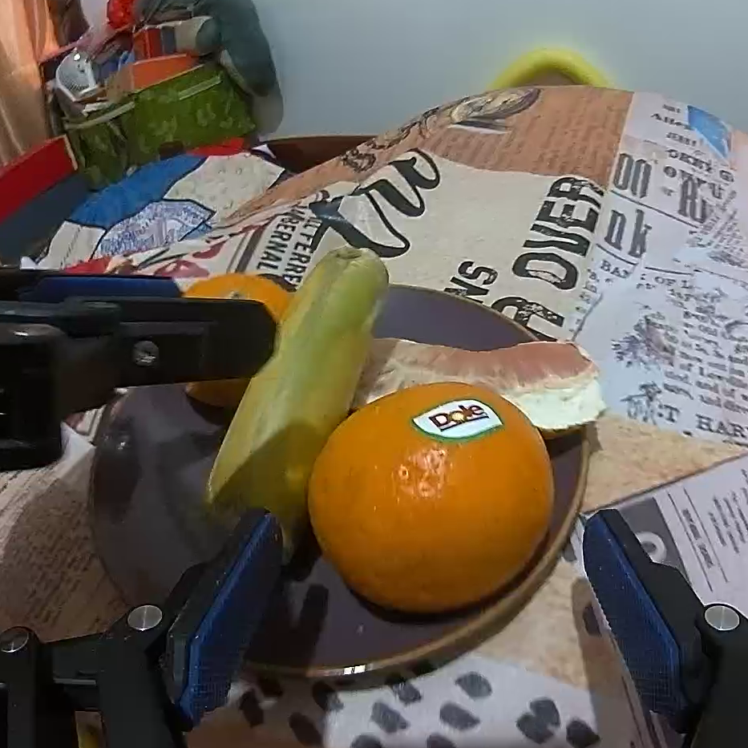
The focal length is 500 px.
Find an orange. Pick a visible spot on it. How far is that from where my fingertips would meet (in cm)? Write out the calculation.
Where the fingertips would meet: pixel (434, 531), depth ≈ 12.9 cm
Orange: pixel (433, 491), depth ≈ 11.0 cm
Forward = object depth - fingertip depth = 11.0 - 12.9 = -1.9 cm
Right of the fingertips ≈ 0.0 cm
Down from the fingertips ≈ -1.5 cm
Total distance = sqrt(forward^2 + right^2 + down^2) = sqrt((-1.9)^2 + 0.0^2 + (-1.5)^2) = 2.4 cm
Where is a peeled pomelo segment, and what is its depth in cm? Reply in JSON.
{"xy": [548, 378], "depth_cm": 17.6}
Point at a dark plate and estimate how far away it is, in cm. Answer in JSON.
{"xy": [156, 446], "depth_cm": 18.8}
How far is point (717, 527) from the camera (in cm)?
14.9
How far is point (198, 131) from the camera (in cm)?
124.5
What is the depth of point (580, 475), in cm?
15.7
